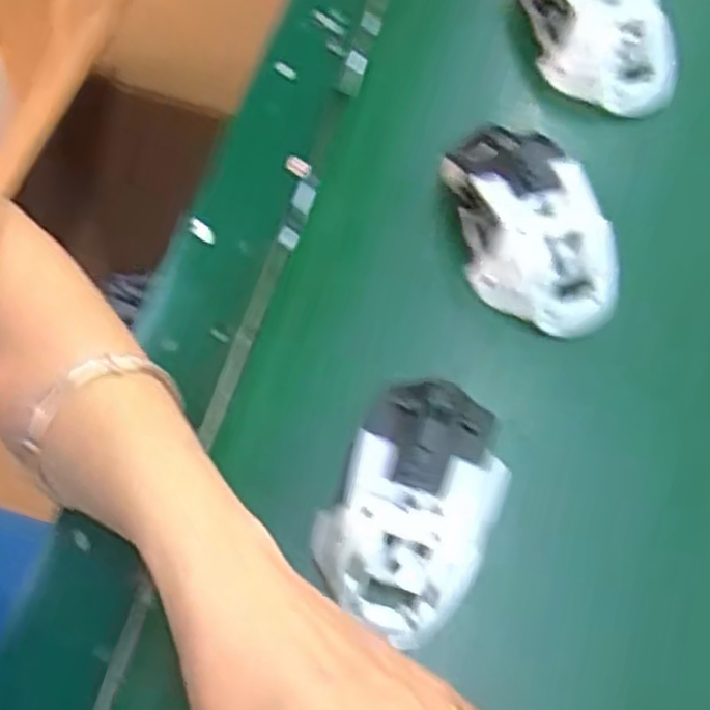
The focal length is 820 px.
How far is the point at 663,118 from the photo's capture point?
0.806 m

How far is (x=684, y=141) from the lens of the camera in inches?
31.70

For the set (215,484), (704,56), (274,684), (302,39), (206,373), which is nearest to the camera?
(274,684)

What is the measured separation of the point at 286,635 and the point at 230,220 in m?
0.232

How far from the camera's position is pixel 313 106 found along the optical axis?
1.545 ft

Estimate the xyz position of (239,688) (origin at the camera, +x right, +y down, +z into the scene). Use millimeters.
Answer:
(-37, 106, 248)

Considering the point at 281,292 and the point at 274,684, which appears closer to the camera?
the point at 274,684

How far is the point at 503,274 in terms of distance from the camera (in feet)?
1.330

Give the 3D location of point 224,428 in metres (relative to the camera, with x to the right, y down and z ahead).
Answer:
(-0.063, 0.037, 0.393)

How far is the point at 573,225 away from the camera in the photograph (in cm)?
39.5

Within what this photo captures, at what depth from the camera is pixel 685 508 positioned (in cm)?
61.2

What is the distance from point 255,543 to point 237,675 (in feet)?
0.162

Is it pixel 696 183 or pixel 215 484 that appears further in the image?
pixel 696 183

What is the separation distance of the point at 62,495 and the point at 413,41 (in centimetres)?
32.7

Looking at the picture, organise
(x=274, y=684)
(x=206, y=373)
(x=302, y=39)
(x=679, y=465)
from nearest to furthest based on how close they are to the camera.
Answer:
(x=274, y=684), (x=206, y=373), (x=302, y=39), (x=679, y=465)

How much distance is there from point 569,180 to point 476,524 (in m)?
0.176

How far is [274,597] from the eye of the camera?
266mm

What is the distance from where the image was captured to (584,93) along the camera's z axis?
1.559ft

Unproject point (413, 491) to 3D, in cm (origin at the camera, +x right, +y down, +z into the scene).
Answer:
(2.3, 5.6, 32.7)

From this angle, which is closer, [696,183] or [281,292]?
[281,292]

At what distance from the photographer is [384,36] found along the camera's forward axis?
0.501m

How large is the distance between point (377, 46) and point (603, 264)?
0.191 meters

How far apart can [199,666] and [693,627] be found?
0.431 metres
